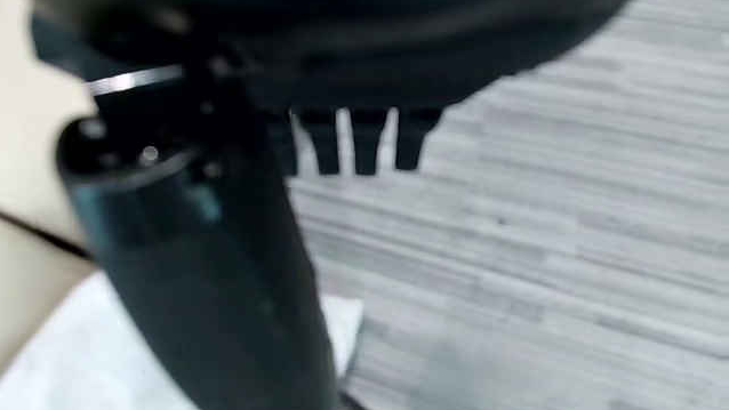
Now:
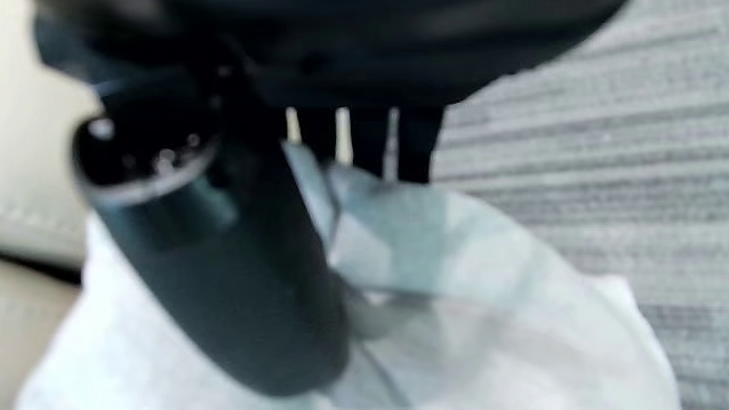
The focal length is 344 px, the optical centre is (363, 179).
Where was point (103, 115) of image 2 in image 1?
on the gripper
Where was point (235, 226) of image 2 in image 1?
on the gripper
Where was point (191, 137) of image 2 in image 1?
on the gripper
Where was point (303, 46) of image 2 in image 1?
on the gripper
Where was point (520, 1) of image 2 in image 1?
on the gripper
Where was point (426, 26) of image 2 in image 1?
on the gripper
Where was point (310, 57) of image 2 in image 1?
on the gripper
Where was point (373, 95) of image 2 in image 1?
on the gripper
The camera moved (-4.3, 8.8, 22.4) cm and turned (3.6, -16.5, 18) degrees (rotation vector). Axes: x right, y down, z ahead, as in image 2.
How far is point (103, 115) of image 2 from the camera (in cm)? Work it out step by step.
Match in image 1: it moves with the camera, so can't triangulate
Estimated depth ~ 6.5 cm
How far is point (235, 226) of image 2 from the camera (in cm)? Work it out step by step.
Match in image 1: it moves with the camera, so can't triangulate
Estimated depth ~ 6.5 cm
